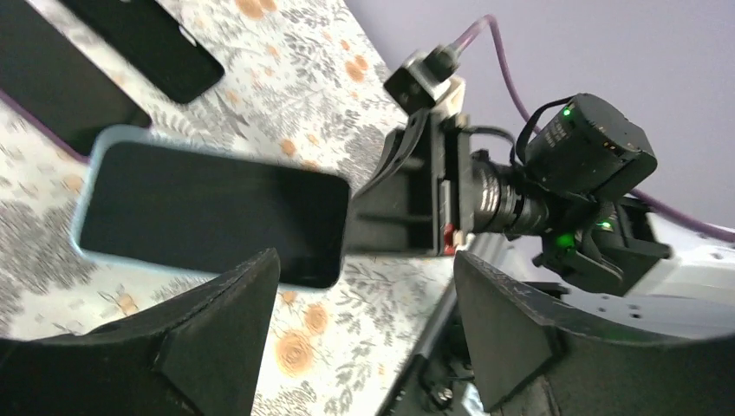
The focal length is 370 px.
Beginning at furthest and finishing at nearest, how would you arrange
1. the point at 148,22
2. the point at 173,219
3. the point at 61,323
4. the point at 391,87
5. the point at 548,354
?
the point at 148,22 > the point at 391,87 > the point at 61,323 > the point at 173,219 > the point at 548,354

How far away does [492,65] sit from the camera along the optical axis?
629mm

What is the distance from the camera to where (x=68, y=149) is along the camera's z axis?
274mm

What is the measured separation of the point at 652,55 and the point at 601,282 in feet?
1.40

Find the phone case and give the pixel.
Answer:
[81, 217]

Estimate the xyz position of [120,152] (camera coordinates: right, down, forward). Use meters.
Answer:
(-0.142, -0.034, 0.210)

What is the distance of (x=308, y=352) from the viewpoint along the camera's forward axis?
1.150 ft

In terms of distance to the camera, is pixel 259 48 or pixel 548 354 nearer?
pixel 548 354

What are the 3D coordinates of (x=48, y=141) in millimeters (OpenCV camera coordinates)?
(-236, -52, 270)

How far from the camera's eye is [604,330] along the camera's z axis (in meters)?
0.07

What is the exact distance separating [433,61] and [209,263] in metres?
0.21

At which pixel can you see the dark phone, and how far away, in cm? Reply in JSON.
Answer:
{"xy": [208, 209], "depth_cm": 20.9}

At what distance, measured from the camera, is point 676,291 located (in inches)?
11.86

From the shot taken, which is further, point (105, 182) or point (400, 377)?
point (400, 377)

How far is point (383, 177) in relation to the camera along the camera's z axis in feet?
0.81

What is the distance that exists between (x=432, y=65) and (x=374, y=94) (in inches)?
13.69

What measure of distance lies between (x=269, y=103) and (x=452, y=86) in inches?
9.53

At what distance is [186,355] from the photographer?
0.247ft

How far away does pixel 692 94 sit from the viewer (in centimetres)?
52.2
